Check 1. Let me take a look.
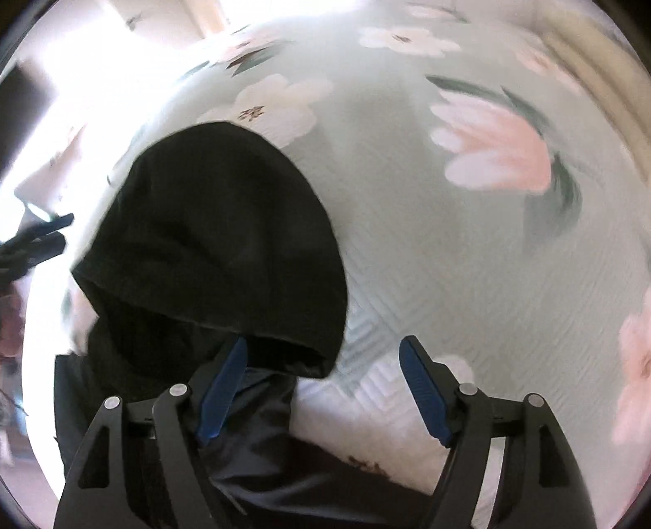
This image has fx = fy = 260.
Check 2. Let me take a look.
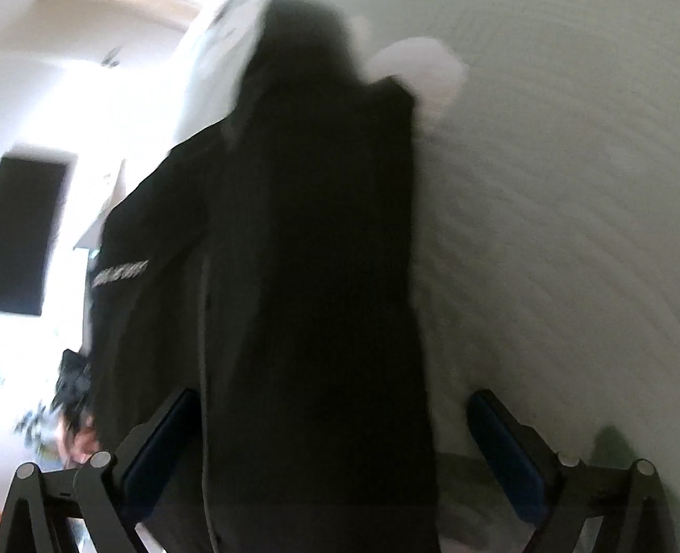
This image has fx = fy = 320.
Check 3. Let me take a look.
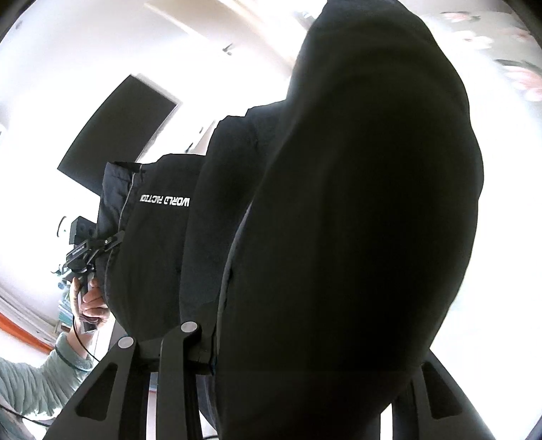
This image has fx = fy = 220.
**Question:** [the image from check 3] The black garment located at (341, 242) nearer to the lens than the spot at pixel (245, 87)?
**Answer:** Yep.

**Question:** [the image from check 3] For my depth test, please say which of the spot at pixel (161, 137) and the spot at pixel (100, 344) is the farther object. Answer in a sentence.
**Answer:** Of the spot at pixel (161, 137) and the spot at pixel (100, 344), the one sitting further away is the spot at pixel (161, 137).

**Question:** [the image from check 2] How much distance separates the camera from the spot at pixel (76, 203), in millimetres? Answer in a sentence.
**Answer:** Along the camera's viewing axis, the spot at pixel (76, 203) is 1441 millimetres out.

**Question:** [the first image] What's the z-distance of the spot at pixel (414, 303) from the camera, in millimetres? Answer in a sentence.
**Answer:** The z-distance from the camera to the spot at pixel (414, 303) is 154 millimetres.

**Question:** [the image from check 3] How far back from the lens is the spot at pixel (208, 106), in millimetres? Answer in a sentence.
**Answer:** Looking through the camera, the spot at pixel (208, 106) is about 1794 millimetres away.

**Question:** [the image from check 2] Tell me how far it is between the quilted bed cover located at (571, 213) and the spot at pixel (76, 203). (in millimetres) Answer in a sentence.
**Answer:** As the crow flies, the quilted bed cover located at (571, 213) to the spot at pixel (76, 203) is 2223 millimetres.

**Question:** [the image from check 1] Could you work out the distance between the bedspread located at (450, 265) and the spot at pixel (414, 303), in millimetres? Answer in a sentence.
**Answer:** A straight line from the bedspread located at (450, 265) to the spot at pixel (414, 303) would be 36 millimetres long.

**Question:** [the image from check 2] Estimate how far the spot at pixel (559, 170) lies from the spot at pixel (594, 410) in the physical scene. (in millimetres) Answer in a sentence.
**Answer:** As the crow flies, the spot at pixel (594, 410) to the spot at pixel (559, 170) is 77 millimetres.

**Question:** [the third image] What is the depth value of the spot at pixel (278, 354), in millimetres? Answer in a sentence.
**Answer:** The spot at pixel (278, 354) is at a depth of 63 millimetres.

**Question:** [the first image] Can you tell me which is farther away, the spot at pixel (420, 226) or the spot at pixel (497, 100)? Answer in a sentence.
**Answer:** Between the spot at pixel (420, 226) and the spot at pixel (497, 100), the one lying at greater depth is the spot at pixel (497, 100).

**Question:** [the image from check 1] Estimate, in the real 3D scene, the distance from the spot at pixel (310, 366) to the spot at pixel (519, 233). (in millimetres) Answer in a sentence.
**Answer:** The 3D distance between the spot at pixel (310, 366) and the spot at pixel (519, 233) comes to 180 millimetres.

